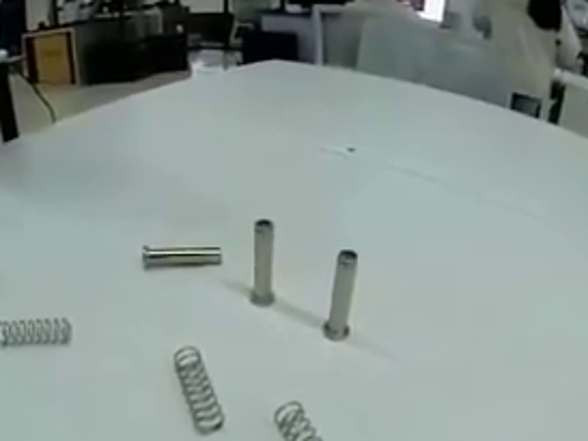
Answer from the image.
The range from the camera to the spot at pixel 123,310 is 29 cm.
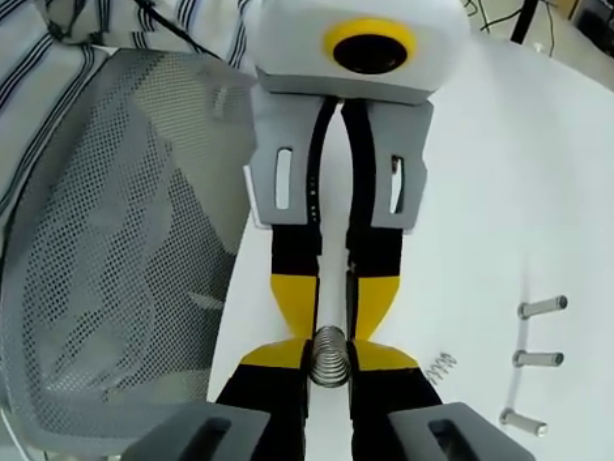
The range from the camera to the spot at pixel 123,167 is 19 cm.
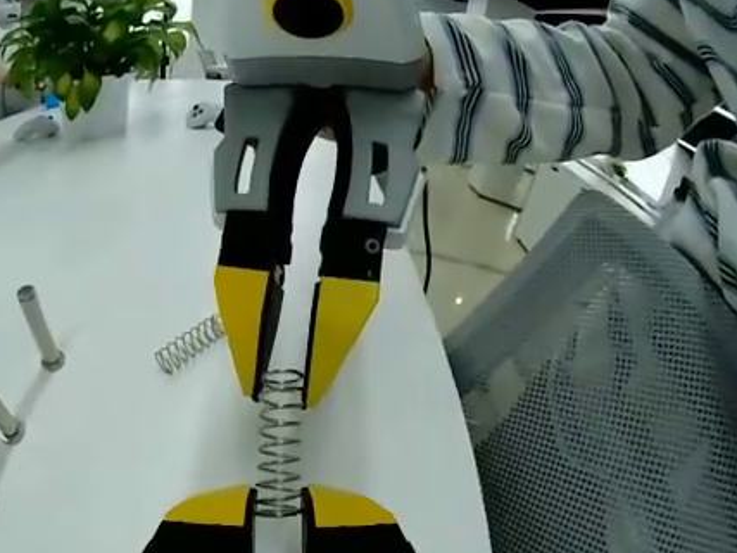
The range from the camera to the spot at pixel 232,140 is 13 cm.
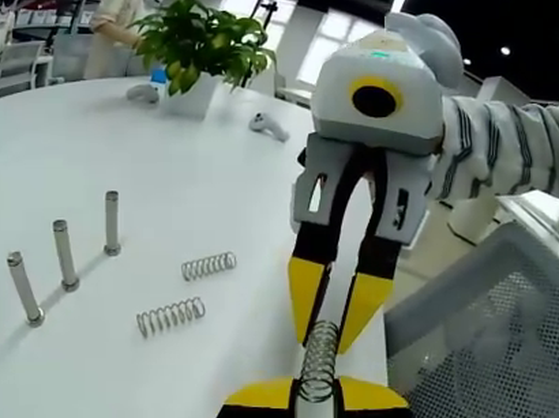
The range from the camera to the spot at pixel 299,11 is 476 cm.
